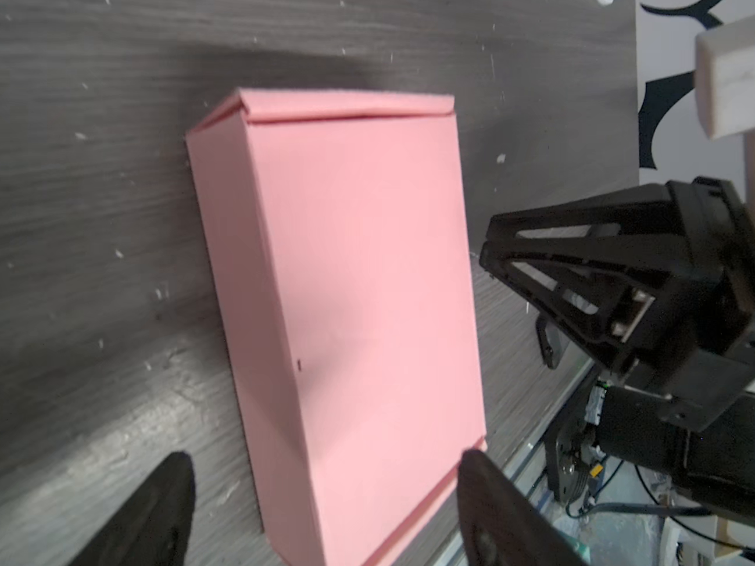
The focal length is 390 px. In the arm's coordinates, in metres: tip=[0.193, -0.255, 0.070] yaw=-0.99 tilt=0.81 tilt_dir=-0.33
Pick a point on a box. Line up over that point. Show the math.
Box: pixel (353, 293)
Spot straight below the gripper: (208, 401)
Error right in the picture ≈ 0.031 m
Error up in the picture ≈ 0.038 m
Picture right, in the arm's axes = (cos(yaw), sin(yaw)) = (cos(-0.99), sin(-0.99)) = (0.549, -0.836)
Picture up, in the arm's axes = (-sin(yaw), cos(yaw)) = (0.836, 0.549)
Move = error right × picture right + error up × picture up = 0.031 × (0.549, -0.836) + 0.038 × (0.836, 0.549) = (0.049, -0.005) m
Goal = tip + move = (0.193, -0.255) + (0.049, -0.005) = (0.242, -0.260) m
Length of the move = √(0.049² + (-0.005)²) = 0.049 m
Lined up already (within 0.02 m)? 0.049 ≥ 0.02, so no
